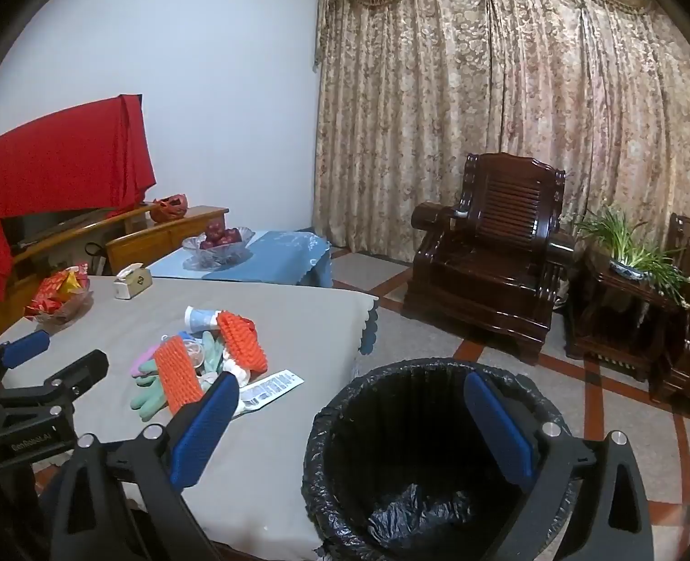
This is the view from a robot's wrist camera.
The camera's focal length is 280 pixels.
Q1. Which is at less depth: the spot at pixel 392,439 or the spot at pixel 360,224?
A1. It looks like the spot at pixel 392,439 is nearer.

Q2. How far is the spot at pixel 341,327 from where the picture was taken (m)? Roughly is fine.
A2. Its depth is about 0.6 m.

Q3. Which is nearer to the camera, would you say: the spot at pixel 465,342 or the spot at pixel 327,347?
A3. The spot at pixel 327,347, by the look of it.

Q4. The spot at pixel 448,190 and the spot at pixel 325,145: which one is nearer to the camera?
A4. Pretty sure it's the spot at pixel 448,190.

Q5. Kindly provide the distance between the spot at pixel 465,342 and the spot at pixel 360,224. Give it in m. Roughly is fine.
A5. Close to 1.6 m.

